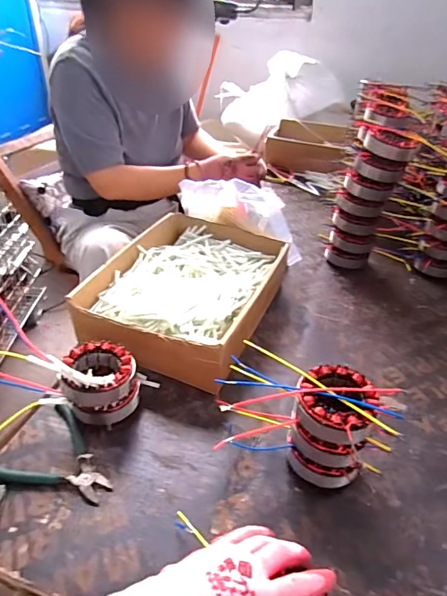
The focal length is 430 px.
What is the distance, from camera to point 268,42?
5.855ft

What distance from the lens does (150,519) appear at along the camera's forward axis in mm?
452

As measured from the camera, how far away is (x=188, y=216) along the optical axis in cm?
82.6

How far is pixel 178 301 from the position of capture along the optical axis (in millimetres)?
622

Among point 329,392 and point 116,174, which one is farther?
point 116,174

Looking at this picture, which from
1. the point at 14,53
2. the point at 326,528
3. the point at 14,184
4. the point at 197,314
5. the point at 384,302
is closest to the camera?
the point at 326,528

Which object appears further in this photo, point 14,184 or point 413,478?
point 14,184

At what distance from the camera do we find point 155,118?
100.7 cm

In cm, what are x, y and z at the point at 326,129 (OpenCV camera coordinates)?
(32.6, -53.4, 135.1)

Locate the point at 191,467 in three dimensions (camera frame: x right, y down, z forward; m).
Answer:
(-0.038, 0.199, 0.500)

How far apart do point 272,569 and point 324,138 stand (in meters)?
1.269

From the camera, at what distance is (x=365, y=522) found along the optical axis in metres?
0.454

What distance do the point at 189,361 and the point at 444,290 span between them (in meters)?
0.537

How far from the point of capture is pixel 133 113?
945 mm

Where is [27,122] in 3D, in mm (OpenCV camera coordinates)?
(-882, -790, 1928)

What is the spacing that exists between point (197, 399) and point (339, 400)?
8.25 inches

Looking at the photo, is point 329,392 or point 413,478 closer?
point 329,392

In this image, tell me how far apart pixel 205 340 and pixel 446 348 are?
0.396 meters

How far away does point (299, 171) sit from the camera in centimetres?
121.3

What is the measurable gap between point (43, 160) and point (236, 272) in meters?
0.775

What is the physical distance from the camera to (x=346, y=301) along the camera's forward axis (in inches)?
30.45

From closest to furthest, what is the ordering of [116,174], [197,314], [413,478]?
[413,478]
[197,314]
[116,174]

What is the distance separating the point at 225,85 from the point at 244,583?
1559 mm
